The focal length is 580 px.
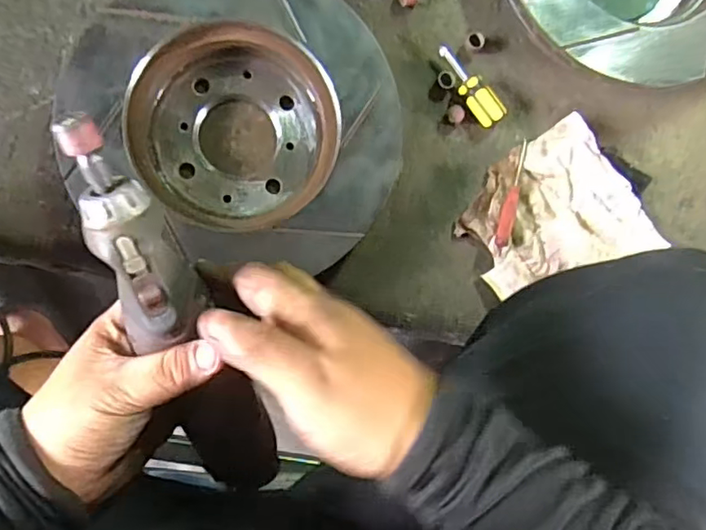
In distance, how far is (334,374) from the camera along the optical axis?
0.229 m

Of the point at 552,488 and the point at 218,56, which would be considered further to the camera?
the point at 218,56

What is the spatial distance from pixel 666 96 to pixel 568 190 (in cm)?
12.6

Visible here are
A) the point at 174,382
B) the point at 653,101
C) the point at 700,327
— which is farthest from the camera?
the point at 653,101

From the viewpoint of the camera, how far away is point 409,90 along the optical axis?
1.663ft

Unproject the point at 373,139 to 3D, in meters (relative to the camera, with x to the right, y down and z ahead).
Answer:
(0.016, -0.098, 0.454)

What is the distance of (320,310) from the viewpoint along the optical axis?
254 mm

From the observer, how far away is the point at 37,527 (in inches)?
10.29

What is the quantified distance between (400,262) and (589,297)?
0.182 metres

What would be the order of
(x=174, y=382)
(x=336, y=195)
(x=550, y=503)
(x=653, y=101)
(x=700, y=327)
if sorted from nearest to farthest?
(x=550, y=503), (x=174, y=382), (x=700, y=327), (x=336, y=195), (x=653, y=101)

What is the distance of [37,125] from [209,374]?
325mm

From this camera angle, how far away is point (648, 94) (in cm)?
52.2

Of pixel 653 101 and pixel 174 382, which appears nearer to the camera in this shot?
pixel 174 382

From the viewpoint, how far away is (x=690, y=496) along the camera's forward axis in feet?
0.964

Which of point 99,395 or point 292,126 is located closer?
point 99,395

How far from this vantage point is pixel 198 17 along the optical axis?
0.445 meters

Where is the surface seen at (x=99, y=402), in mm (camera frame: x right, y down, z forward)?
(-110, 60, 254)

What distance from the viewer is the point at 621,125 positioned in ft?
1.743

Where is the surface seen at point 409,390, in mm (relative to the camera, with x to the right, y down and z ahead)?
(23, 51, 238)

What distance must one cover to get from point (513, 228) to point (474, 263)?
4.5cm

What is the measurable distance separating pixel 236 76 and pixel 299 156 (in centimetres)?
8.4

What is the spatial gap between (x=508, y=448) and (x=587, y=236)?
1.046 feet

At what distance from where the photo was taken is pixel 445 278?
50.5cm
